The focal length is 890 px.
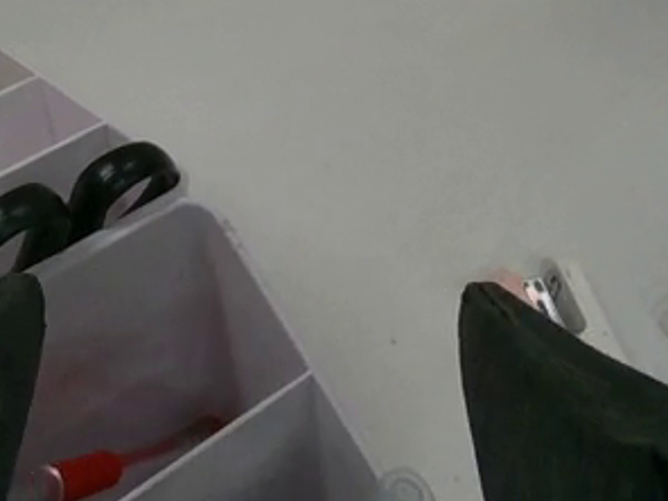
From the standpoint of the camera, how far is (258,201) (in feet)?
1.241

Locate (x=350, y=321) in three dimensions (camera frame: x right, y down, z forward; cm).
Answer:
(0.6, 2.7, 35.0)

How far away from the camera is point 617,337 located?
356 millimetres

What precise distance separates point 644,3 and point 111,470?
0.376 meters

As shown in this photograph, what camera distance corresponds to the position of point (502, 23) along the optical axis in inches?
17.77

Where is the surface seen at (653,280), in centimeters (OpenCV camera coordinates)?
(13.1, 1.2, 37.1)

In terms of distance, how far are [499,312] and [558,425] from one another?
30mm

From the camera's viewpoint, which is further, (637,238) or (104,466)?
(637,238)

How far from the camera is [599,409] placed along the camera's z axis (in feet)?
0.305

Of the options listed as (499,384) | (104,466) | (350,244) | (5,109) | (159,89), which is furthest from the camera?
(159,89)

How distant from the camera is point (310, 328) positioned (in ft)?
1.140

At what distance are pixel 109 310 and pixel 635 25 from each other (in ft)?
1.130

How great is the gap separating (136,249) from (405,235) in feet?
0.597

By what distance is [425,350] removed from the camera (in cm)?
34.6

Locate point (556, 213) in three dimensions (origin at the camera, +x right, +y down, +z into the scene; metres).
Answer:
(0.095, -0.017, 0.387)

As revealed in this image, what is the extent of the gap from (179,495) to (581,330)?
0.178 m

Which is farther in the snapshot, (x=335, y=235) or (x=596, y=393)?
(x=335, y=235)

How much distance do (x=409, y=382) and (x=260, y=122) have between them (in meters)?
0.140

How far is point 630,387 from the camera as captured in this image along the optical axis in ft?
0.327

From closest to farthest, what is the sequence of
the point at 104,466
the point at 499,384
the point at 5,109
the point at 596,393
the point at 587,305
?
the point at 596,393 < the point at 499,384 < the point at 104,466 < the point at 5,109 < the point at 587,305

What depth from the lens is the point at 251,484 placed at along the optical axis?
0.754 ft

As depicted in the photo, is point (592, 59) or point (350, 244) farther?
point (592, 59)

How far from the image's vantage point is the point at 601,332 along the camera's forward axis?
1.072 feet
